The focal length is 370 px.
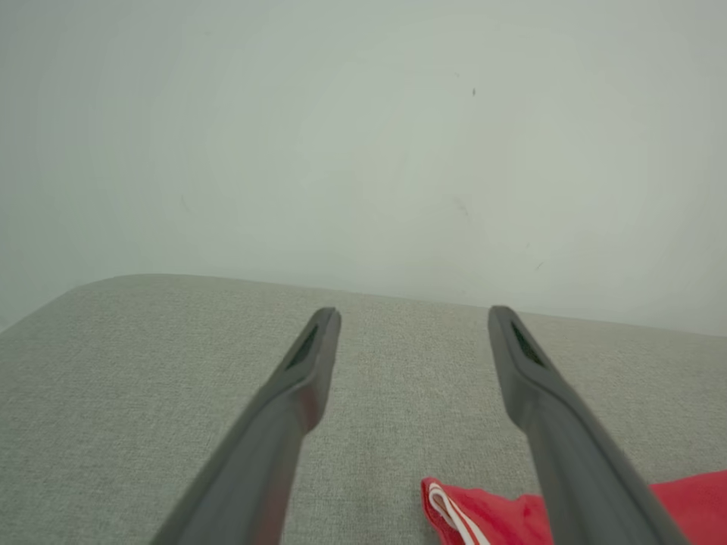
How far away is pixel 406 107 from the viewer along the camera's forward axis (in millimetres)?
520

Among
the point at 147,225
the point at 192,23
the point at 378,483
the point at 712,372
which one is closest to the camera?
the point at 378,483

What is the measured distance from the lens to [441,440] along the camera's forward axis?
0.236 meters

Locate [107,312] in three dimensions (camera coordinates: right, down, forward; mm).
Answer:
(-233, 36, 361)

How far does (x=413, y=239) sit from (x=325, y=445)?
0.421 m

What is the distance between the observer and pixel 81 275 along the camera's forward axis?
67.5 centimetres

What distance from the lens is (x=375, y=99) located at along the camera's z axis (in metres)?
0.518

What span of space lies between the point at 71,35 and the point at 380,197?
1.528ft

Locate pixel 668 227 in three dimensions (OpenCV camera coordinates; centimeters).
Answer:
(52.0, -7.7, 58.3)

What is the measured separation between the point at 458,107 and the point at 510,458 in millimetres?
457

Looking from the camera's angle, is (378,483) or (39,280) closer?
(378,483)

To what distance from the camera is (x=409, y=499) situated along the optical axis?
20.3 cm

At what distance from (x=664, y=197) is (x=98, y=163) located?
891 mm

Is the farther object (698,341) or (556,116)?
(556,116)

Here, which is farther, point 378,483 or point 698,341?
point 698,341

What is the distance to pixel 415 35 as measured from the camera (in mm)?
479

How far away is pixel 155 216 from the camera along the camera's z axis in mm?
619

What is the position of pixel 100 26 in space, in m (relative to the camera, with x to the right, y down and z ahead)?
(-0.347, -0.326, 0.502)

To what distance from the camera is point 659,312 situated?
660 mm

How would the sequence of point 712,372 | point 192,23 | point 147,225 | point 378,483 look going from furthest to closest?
point 147,225 > point 192,23 > point 712,372 > point 378,483

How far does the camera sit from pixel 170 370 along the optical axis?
0.289 m

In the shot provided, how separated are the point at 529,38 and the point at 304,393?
1.863 ft
